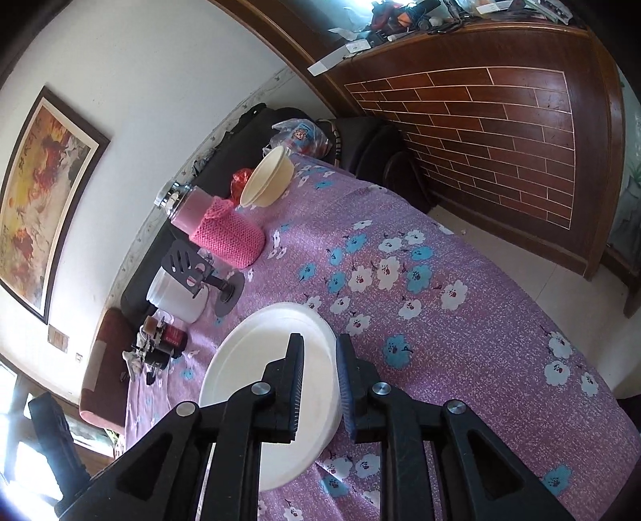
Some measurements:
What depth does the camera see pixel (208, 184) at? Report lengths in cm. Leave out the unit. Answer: 127.5
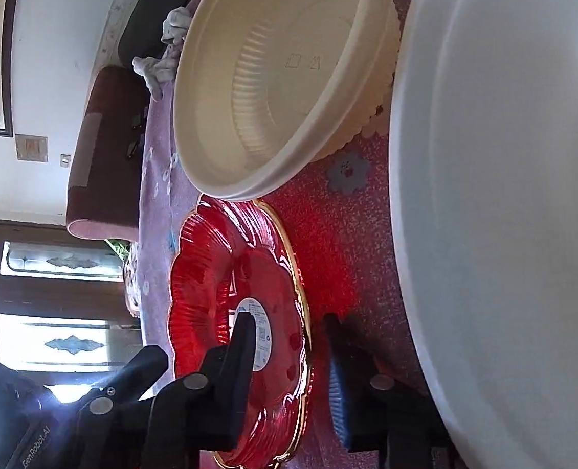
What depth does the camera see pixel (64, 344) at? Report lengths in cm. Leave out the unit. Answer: 230.1
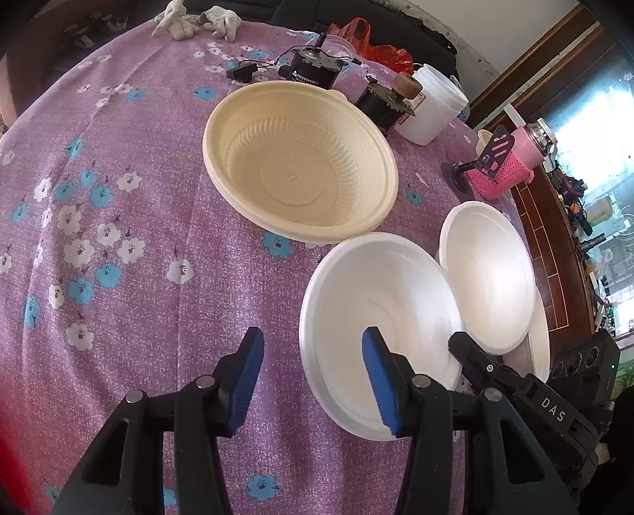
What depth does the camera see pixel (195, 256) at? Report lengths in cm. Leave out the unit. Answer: 15.3
